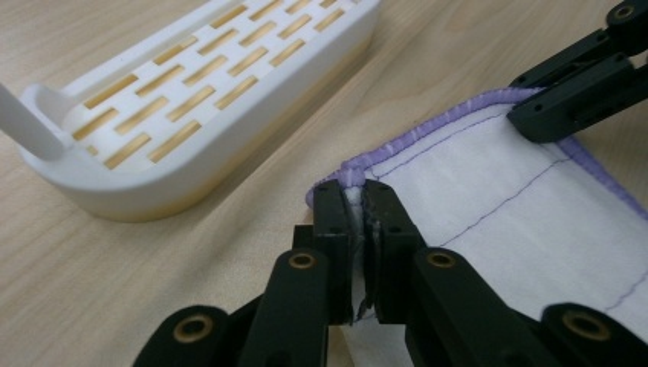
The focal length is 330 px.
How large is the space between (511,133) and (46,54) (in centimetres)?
20.3

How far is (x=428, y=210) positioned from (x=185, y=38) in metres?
0.125

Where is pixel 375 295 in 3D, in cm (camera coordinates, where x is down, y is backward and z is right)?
(2.7, -7.9, 1.2)

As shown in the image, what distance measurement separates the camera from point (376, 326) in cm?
8.9

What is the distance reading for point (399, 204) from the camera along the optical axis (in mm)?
87

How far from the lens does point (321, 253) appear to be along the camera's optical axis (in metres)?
0.072

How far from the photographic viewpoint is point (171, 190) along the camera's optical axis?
0.105 meters

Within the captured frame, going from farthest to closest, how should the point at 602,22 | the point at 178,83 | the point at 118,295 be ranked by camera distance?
1. the point at 602,22
2. the point at 178,83
3. the point at 118,295

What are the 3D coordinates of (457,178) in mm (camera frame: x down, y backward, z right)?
(-2, -117, 47)

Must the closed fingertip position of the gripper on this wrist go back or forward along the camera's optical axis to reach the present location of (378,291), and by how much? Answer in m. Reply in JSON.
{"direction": "back", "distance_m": 0.037}

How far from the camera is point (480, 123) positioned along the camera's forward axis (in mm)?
132

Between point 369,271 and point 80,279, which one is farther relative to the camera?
point 80,279

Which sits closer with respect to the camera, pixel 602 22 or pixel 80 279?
pixel 80 279

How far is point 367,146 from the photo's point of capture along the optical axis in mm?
141

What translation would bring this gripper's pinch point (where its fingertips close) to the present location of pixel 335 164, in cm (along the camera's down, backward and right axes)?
(-1.5, -2.2, -0.5)

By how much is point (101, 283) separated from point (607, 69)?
0.185 meters

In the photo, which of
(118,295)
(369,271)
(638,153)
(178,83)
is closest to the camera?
(369,271)

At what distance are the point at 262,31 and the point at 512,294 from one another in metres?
0.142

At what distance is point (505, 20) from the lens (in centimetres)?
19.3

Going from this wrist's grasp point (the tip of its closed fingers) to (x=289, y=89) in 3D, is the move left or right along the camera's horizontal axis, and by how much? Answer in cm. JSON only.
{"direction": "left", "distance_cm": 2.3}

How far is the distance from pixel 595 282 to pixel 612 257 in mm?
11

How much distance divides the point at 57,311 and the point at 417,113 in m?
0.153

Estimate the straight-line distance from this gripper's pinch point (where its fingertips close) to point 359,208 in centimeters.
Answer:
1.7

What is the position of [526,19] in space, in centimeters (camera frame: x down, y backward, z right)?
(-9.8, -19.6, 12.0)

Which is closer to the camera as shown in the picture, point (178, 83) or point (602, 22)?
point (178, 83)

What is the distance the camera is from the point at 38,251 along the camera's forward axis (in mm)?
109

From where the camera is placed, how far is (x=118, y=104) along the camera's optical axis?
0.124 m
